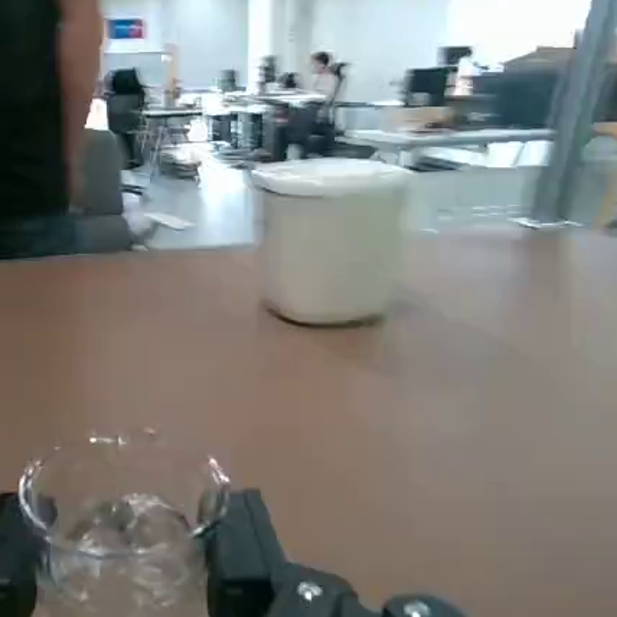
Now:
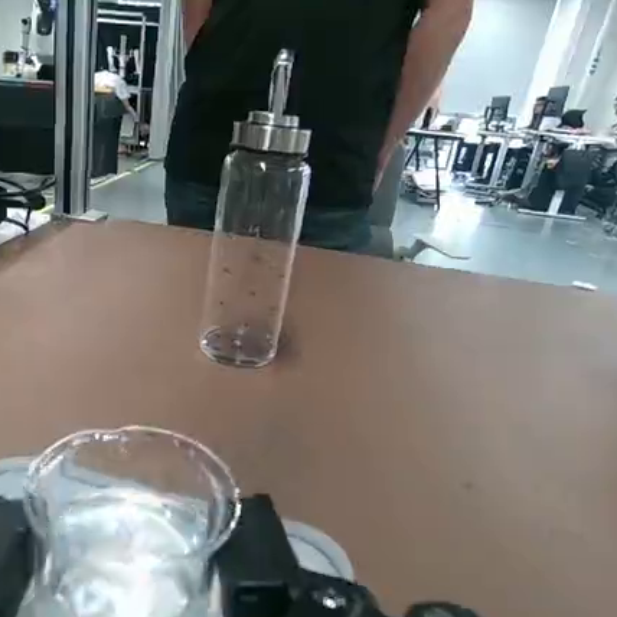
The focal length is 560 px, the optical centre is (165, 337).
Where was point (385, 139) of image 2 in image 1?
[63, 144]
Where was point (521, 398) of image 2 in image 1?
[133, 363]
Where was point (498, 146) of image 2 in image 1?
[236, 114]
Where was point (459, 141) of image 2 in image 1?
[201, 116]
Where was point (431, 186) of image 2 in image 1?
[189, 160]
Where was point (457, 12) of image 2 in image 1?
[92, 18]
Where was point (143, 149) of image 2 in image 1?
out of view
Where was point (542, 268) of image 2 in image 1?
hidden
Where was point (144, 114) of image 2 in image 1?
out of view
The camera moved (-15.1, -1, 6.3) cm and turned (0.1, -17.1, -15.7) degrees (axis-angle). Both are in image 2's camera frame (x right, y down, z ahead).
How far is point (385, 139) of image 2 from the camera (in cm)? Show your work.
Match in image 1: (63, 144)
Lens distortion: small
With the camera's turn undone = (63, 144) rotated by (-0.1, 17.1, 15.7) degrees = (286, 147)
Disparity in x = 286 - 385 = -99 px
Pixels from centre = 286 - 165 = 121 px
Depth = (focal length · move right - pixels from centre · move ahead) / disparity = (560 · (-15.1) - 121 · 6.3) / (-99) = (-8456 - 762.3) / (-99) = -9218.3 / (-99) = 93.1 cm
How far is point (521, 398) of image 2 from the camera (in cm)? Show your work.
Match in image 1: (133, 363)
Lens distortion: small
With the camera's turn undone = (133, 363) rotated by (-0.1, 17.1, 15.7) degrees = (294, 378)
Disparity in x = 294 - 521 = -227 px
Pixels from centre = 294 - 165 = 129 px
Depth = (focal length · move right - pixels from centre · move ahead) / disparity = (560 · (-15.1) - 129 · 6.3) / (-227) = (-8456 - 812.7) / (-227) = -9268.7 / (-227) = 40.8 cm
